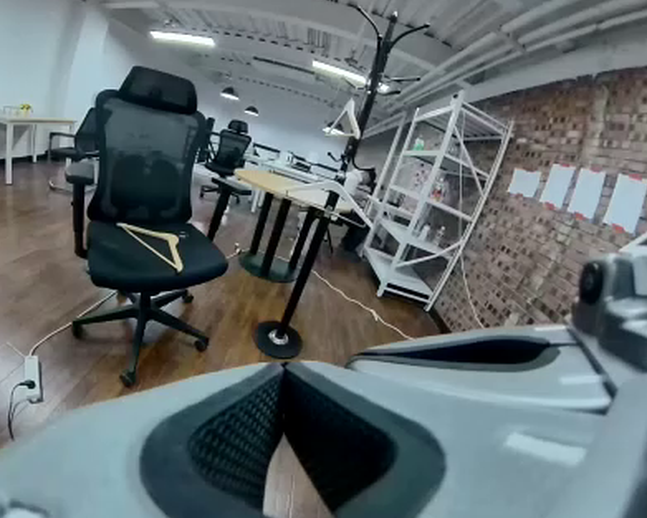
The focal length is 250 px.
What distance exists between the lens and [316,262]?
2634 millimetres

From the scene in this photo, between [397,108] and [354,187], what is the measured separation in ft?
9.649

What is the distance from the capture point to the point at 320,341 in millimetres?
1525

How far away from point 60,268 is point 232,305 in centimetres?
113.1

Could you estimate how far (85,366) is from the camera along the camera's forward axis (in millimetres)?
705

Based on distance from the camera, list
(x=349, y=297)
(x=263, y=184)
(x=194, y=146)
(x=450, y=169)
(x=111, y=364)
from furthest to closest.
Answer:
(x=450, y=169) → (x=349, y=297) → (x=263, y=184) → (x=194, y=146) → (x=111, y=364)

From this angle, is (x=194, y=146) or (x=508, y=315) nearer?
(x=194, y=146)

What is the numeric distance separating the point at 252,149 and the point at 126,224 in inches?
142.26

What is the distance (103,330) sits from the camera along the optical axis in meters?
0.891

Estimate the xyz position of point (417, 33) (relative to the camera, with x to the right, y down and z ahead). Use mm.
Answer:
(1260, -2672, 2317)

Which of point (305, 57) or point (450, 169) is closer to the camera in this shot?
point (450, 169)

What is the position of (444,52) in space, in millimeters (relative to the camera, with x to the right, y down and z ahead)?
(1597, -2488, 2411)

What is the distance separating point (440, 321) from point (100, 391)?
8.295 feet

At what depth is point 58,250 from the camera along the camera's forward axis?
1.112m

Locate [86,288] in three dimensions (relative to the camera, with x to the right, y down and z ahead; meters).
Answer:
(-1.305, 0.196, 1.019)

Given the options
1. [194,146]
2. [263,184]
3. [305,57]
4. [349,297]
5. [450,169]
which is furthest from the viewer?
[305,57]

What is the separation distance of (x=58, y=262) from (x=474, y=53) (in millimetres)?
3912

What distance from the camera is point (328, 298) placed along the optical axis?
205.0cm

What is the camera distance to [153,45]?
3.151 meters

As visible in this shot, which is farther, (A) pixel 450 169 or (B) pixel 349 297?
(A) pixel 450 169

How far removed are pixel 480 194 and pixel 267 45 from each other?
4.613m

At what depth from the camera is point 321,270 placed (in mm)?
2490

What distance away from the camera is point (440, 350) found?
13.1cm
